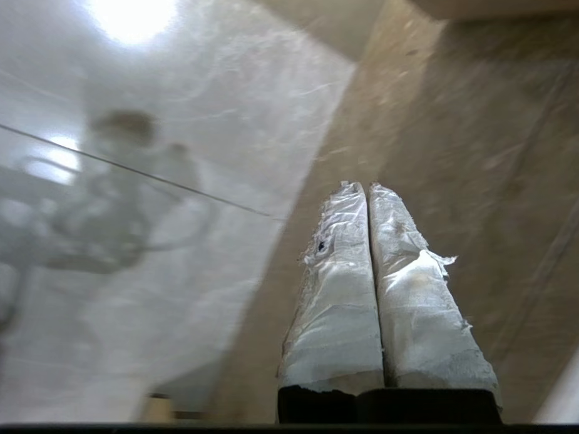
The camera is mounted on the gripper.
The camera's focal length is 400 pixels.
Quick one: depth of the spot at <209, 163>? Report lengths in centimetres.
72.6 cm

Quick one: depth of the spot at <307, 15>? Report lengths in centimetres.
69.4 cm

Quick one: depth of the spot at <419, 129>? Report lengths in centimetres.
54.7 cm

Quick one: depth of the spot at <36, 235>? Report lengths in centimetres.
67.8 cm

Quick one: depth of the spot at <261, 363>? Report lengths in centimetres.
74.3 cm

